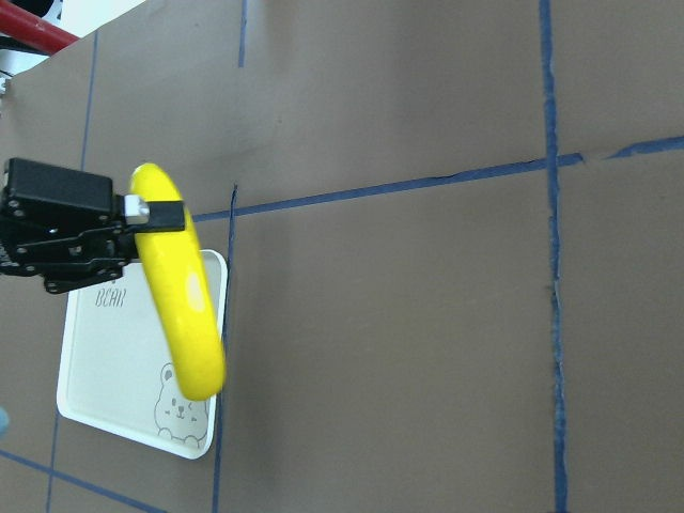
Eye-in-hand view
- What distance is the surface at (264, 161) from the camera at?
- 63.5 cm.
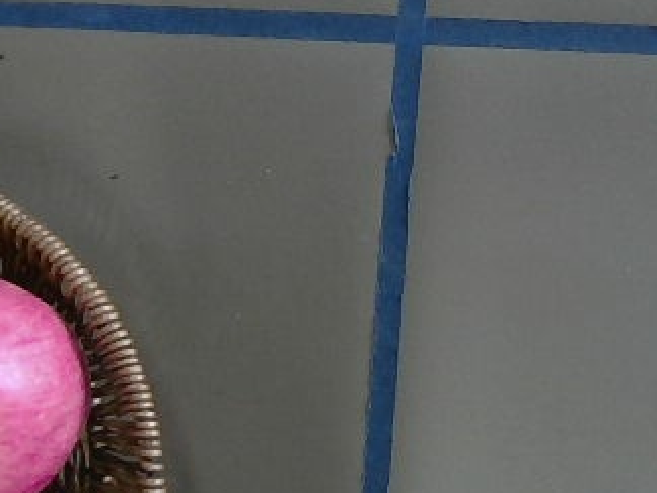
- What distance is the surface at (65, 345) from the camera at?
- 31.9 cm.
